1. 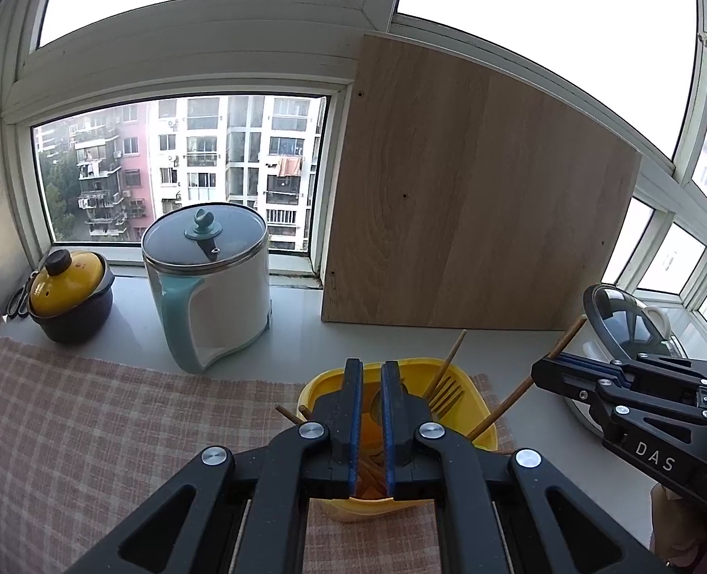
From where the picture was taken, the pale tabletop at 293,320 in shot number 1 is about 0.47 metres away.
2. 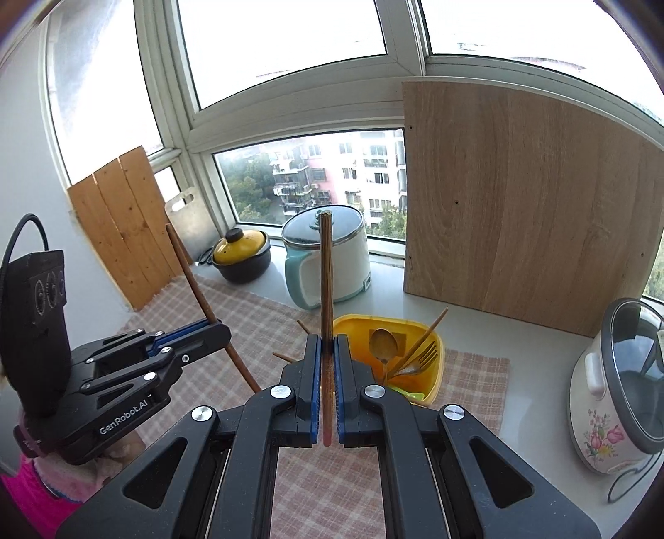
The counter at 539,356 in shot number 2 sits 0.32 metres from the camera.
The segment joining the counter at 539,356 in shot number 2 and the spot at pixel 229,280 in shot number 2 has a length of 0.73 metres.
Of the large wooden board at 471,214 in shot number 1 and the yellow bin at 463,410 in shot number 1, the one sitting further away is the large wooden board.
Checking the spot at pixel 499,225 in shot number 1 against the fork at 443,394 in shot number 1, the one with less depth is the fork at 443,394 in shot number 1.
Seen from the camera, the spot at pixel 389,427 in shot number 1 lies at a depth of 0.08 metres.
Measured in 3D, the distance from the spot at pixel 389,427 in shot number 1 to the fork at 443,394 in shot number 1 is 0.20 metres.
